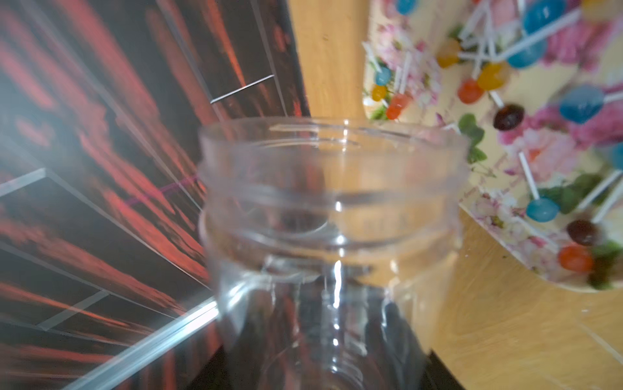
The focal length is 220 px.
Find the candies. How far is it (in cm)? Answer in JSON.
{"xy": [506, 77], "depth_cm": 12.0}
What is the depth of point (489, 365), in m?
0.266
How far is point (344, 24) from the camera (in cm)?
21.2
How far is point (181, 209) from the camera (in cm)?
40.7
